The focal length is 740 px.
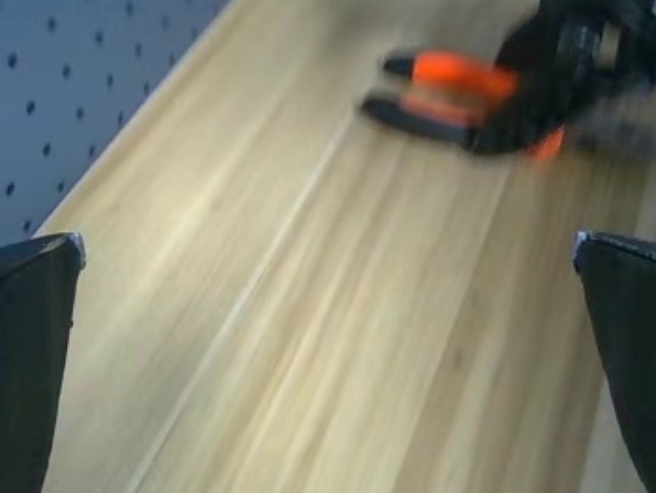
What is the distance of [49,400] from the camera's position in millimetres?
90

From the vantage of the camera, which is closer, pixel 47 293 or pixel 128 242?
pixel 47 293

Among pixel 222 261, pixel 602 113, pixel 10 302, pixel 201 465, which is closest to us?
pixel 10 302

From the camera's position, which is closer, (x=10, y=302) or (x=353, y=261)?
(x=10, y=302)

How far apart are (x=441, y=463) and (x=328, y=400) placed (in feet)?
0.15

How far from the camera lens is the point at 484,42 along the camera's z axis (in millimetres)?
401

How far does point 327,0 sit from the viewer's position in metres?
0.42

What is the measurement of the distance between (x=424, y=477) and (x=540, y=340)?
0.240ft

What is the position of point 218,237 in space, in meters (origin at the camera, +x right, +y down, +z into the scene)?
(-0.047, -0.004, 0.317)

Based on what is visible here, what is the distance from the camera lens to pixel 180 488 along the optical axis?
257 mm

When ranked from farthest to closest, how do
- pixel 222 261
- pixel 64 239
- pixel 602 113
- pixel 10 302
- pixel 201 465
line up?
pixel 602 113 > pixel 222 261 > pixel 201 465 > pixel 64 239 > pixel 10 302

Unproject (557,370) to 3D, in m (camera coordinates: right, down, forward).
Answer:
(0.086, 0.046, 0.289)

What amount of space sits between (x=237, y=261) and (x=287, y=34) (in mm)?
150

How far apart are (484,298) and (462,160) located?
75 mm

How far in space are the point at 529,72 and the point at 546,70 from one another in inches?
0.55

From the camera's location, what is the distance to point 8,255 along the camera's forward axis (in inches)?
3.36

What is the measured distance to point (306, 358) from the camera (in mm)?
287

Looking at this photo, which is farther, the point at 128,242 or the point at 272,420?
the point at 128,242

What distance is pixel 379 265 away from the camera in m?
0.31

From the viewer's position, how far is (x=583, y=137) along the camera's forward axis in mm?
361

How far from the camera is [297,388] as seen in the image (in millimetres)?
279

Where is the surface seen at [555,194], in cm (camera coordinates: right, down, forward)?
(10.2, -2.4, 34.0)

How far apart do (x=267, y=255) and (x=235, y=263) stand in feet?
0.04
